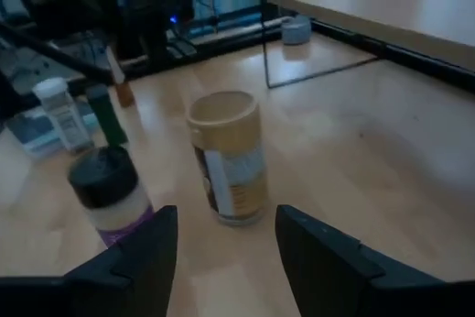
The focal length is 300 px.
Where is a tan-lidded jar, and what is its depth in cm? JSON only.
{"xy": [223, 115], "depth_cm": 23.2}
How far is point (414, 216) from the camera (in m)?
0.246
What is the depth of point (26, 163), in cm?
47.6
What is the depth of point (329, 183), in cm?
29.8
